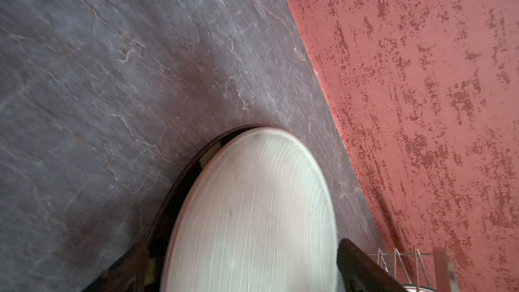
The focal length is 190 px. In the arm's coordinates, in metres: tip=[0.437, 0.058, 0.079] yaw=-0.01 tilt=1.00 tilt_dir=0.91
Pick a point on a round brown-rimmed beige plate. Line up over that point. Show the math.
Round brown-rimmed beige plate: pixel (251, 257)
Going straight down, the gripper lands at: (193, 236)
Gap right in the image ≈ 0.059 m
Gap up in the image ≈ -0.023 m
Image right, in the arm's axes = (cos(yaw), sin(yaw)) = (cos(-0.01), sin(-0.01)) = (1.000, -0.010)
Image up, in the arm's axes = (-sin(yaw), cos(yaw)) = (0.010, 1.000)
Move = gap right × image right + gap up × image up = 0.059 × (1.000, -0.010) + (-0.023) × (0.010, 1.000) = (0.059, -0.024) m
Goal = tip + move = (0.437, 0.058) + (0.059, -0.024) = (0.496, 0.034) m
Distance to move = √(0.059² + (-0.024)²) = 0.064 m
Already lined up (within 0.02 m)? 0.064 ≥ 0.02, so no
